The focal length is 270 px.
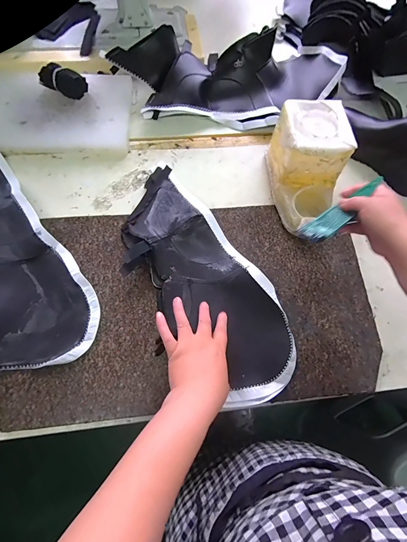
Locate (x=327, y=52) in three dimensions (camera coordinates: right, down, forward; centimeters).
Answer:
(27.9, -49.4, 61.3)

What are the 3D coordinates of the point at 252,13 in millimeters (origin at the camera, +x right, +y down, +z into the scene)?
(139, -740, 778)

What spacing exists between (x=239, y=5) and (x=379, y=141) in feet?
1.994

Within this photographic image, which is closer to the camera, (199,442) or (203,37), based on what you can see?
(199,442)

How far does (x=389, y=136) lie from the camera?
1.666 ft

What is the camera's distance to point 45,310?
443mm

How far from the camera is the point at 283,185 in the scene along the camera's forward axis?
0.493 m

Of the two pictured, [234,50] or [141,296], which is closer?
[141,296]

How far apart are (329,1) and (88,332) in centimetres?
85.1

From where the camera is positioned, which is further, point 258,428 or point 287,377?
point 258,428

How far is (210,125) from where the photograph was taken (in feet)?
1.980

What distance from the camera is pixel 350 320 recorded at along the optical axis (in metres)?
0.470

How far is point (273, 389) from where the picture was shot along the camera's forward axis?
42.4cm

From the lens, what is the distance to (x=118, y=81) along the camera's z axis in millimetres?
602

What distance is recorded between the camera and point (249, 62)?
0.582 metres

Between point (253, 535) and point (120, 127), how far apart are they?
0.653 metres

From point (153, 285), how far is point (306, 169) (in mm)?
330

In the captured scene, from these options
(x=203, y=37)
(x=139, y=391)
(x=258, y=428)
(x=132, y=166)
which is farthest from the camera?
(x=258, y=428)

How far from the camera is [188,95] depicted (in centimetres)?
57.3

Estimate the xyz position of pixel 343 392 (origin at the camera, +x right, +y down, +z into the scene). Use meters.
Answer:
(0.225, 0.195, 0.436)

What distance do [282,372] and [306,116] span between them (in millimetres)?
421

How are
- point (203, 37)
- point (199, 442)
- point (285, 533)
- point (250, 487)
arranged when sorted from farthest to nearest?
point (203, 37) → point (250, 487) → point (199, 442) → point (285, 533)

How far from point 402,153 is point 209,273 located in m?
0.426
